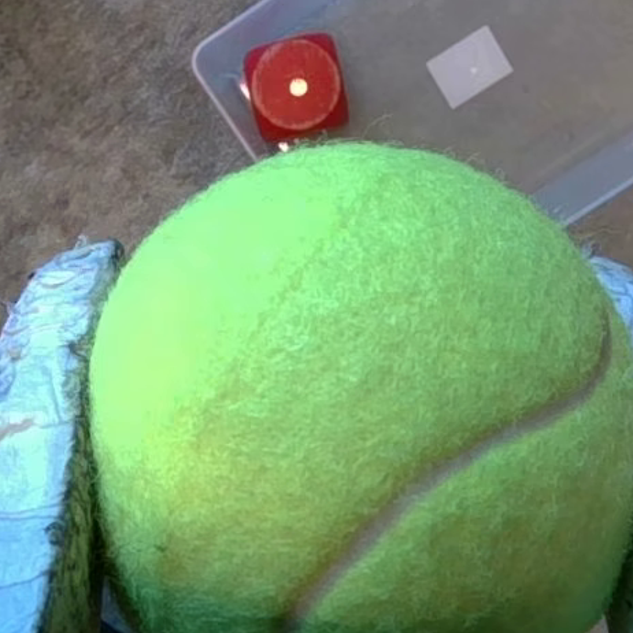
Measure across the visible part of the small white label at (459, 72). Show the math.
Actual size ≈ 4.1 cm
Opposite edges: (438, 86), (500, 48)
Apparent size = √((500 - 438)² + (86 - 48)²) = 73 px
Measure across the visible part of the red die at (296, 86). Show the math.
Actual size ≈ 4.9 cm
Opposite edges: (250, 98), (341, 75)
Apparent size = √((341 - 250)² + (98 - 75)²) = 94 px
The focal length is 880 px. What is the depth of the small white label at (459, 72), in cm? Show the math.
Distance = focal length × actual size / apparent size = 880 × 4.1 / 73 = 49.4 cm
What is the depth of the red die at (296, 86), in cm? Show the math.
Distance = focal length × actual size / apparent size = 880 × 4.9 / 94 = 45.9 cm
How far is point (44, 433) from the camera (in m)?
0.094
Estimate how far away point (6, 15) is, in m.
0.511
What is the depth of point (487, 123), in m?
0.512
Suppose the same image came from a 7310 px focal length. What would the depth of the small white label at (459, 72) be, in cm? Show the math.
Distance = focal length × actual size / apparent size = 7310 × 4.1 / 73 = 410.6 cm
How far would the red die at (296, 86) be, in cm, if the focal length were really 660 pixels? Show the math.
Distance = focal length × actual size / apparent size = 660 × 4.9 / 94 = 34.4 cm
